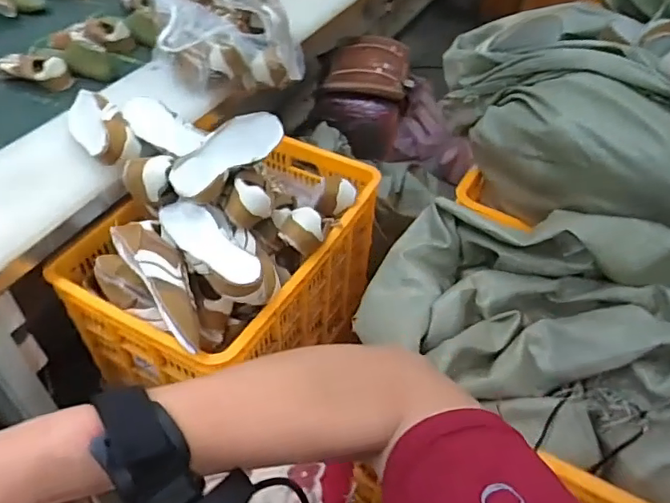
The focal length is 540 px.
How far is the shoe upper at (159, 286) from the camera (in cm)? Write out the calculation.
Edges: (118, 225), (200, 350)
Actual size ≈ 23.6 cm
Size in the image = sqrt((200 - 118)^2 + (350 - 225)^2) = 149 px
Depth = focal length * actual size / size in the image = 540 * 23.6 / 149 = 85.5 cm
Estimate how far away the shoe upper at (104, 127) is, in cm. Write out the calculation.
Edges: (79, 90), (124, 161)
Actual size ≈ 16.2 cm
Size in the image = sqrt((124 - 79)^2 + (161 - 90)^2) = 84 px
Depth = focal length * actual size / size in the image = 540 * 16.2 / 84 = 104.1 cm
